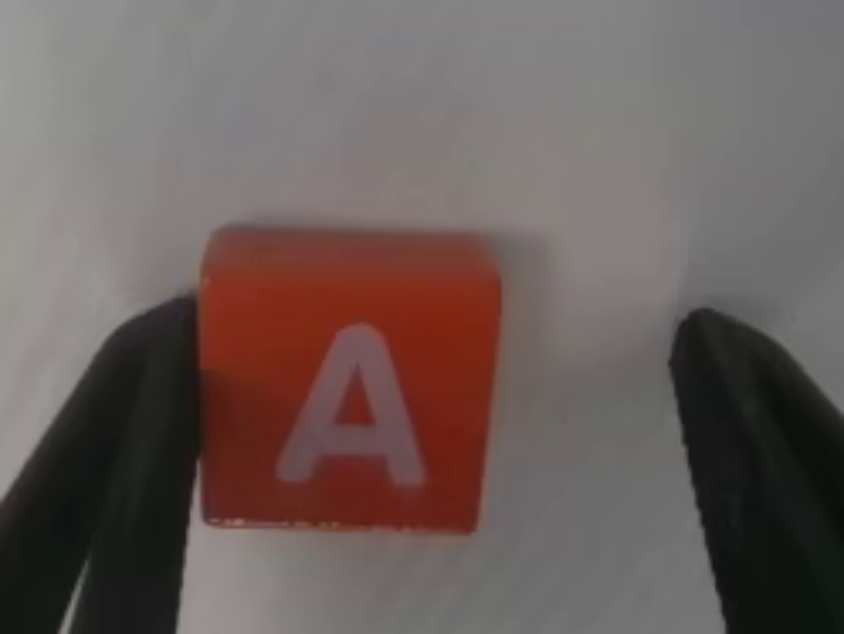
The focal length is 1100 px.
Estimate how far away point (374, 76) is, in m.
0.12
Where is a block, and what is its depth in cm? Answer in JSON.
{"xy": [344, 313], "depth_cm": 11.0}
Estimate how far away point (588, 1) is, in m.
0.11
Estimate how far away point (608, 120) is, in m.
0.12
